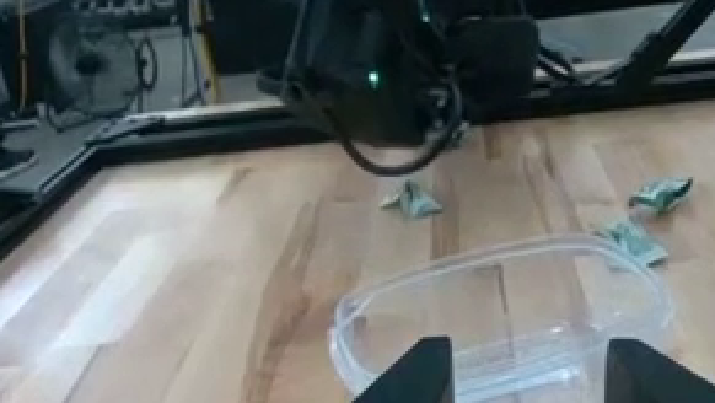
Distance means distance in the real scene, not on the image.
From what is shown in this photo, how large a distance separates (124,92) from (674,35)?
3100mm

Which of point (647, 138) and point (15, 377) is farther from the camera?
point (647, 138)

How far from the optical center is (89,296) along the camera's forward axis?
522mm

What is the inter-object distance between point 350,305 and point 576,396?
144 mm

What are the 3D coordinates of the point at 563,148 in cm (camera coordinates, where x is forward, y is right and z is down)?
(62.5, 16.6, -4.2)

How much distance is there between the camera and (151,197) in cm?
66.5

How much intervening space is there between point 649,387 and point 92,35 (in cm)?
363.3

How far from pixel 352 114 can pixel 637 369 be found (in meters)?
0.41

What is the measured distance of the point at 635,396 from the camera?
8.7cm

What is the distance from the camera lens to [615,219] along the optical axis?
50.1 cm

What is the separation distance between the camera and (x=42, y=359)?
0.46m

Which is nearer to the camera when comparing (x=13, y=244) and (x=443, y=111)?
(x=443, y=111)

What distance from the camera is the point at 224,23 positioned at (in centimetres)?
109.0

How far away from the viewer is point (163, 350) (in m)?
0.45

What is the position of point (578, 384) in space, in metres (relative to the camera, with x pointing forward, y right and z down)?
(0.361, 0.104, 0.086)

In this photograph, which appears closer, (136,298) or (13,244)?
(136,298)

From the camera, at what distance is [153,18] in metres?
3.64
